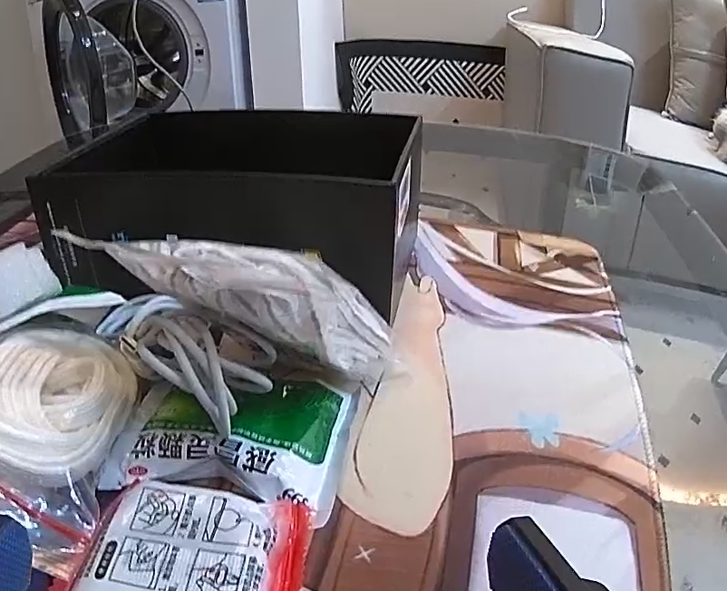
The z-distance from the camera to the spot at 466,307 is 27 centimetres.
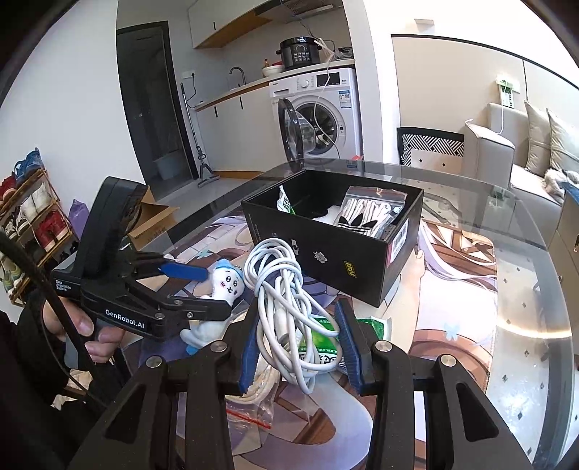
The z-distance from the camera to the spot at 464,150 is 115 centimetres.
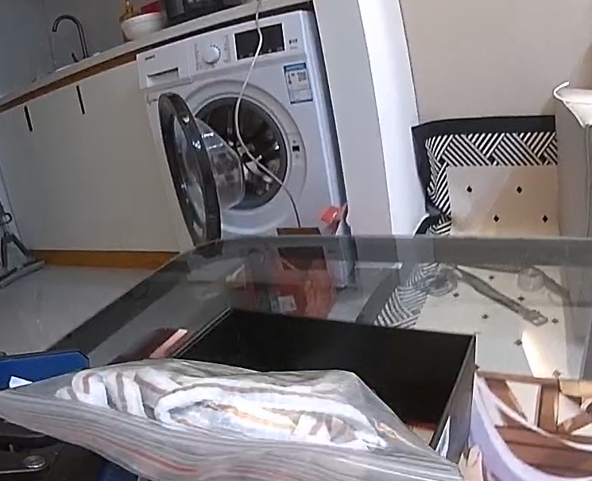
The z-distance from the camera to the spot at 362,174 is 136 centimetres.
